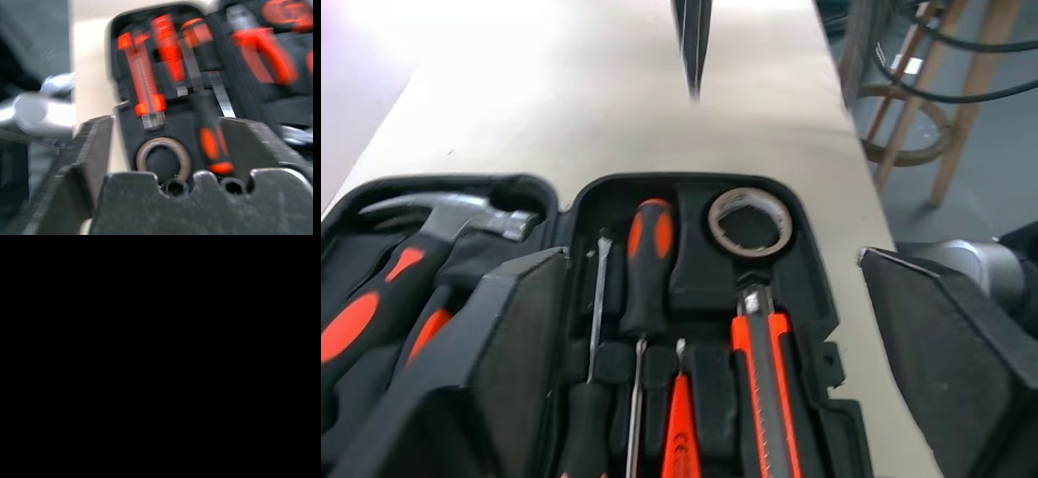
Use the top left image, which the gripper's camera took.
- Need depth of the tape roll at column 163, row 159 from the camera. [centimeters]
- 18.9 centimeters
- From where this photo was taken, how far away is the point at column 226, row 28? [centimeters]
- 24.5 centimeters
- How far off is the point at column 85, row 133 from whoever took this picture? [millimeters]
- 75 millimeters
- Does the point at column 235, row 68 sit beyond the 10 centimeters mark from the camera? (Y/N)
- Y
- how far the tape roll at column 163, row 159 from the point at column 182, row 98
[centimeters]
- 7.3 centimeters
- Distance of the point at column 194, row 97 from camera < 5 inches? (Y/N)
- N
